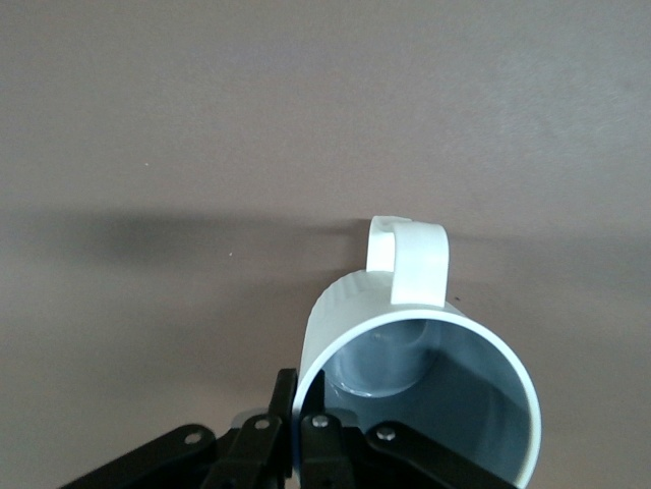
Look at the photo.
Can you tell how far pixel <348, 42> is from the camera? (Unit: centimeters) around 20.2 cm
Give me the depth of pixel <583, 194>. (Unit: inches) around 8.1 in
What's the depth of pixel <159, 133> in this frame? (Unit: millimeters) around 214 mm
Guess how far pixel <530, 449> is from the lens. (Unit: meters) around 0.125 m
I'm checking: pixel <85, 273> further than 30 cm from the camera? no
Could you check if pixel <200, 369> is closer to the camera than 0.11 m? no
